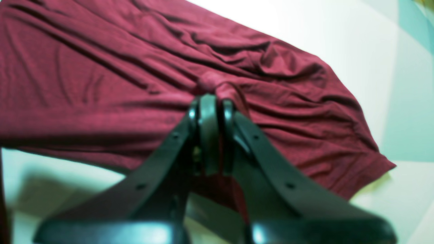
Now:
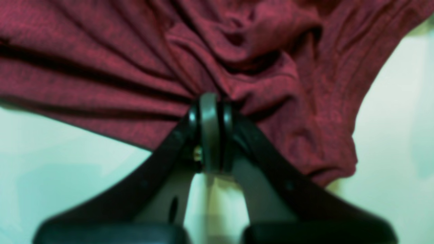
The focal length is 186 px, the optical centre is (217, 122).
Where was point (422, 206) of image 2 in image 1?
out of view
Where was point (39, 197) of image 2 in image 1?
out of view
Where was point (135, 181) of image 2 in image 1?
on the gripper
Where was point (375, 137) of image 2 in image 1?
out of view
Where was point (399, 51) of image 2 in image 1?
[356, 199]
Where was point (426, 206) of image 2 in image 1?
out of view
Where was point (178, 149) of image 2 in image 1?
on the gripper
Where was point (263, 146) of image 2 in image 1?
on the gripper
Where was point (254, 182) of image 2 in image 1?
on the gripper
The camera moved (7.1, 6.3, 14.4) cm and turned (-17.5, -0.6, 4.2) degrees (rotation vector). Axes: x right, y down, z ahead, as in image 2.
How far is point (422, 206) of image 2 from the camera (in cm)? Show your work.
In image 1: out of view, so can't triangulate
Depth by eye ≈ 14.2 cm
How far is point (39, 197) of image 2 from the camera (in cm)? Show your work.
In image 1: out of view, so can't triangulate
Depth by eye ≈ 11.1 cm
